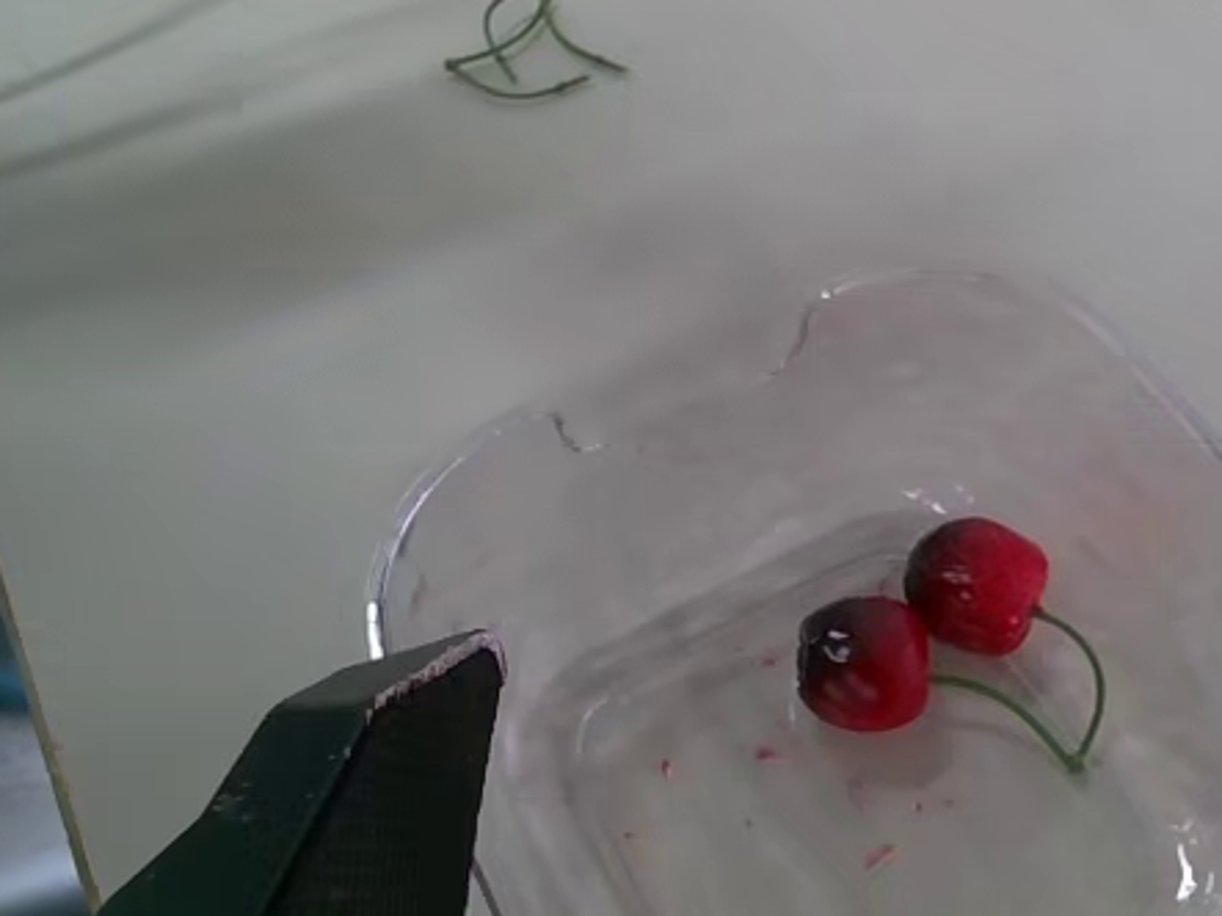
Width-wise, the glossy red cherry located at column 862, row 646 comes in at 3 cm.
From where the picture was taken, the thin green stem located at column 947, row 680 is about 25 cm away.
